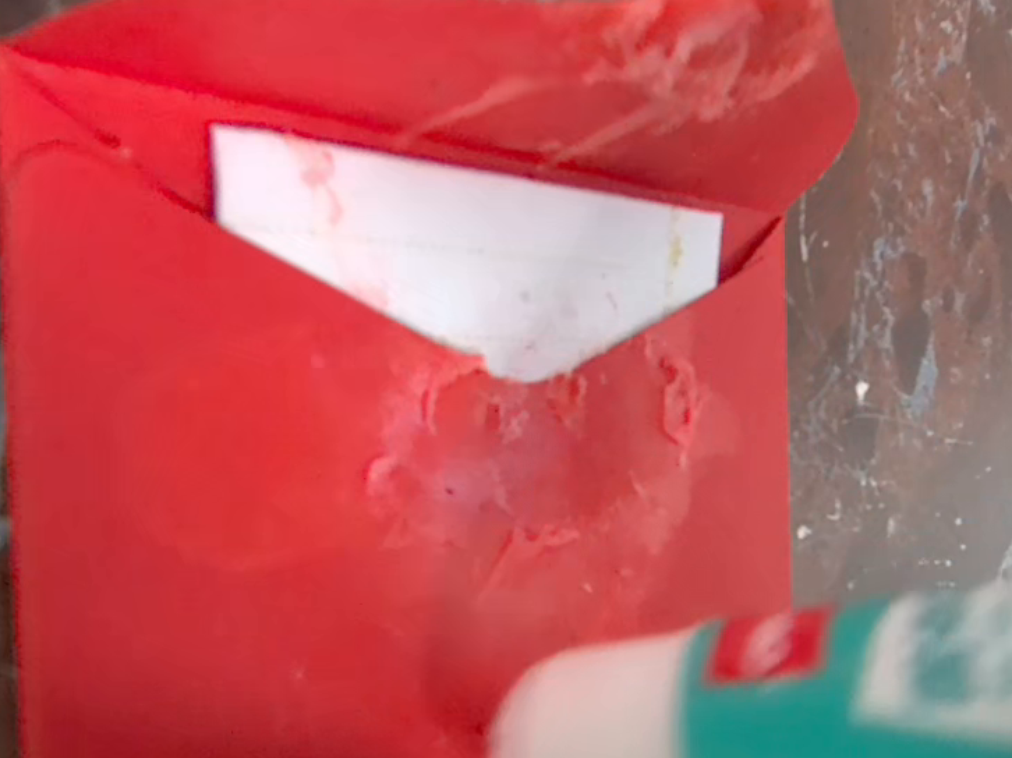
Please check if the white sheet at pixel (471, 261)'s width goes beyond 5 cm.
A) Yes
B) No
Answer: B)
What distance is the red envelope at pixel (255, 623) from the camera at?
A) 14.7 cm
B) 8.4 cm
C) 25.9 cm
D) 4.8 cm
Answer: B)
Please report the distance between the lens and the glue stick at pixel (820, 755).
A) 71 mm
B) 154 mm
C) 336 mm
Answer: A)
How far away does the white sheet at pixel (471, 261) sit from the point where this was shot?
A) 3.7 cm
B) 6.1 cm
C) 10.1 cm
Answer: C)
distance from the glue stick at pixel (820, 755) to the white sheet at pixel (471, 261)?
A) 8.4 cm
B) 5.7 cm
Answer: B)
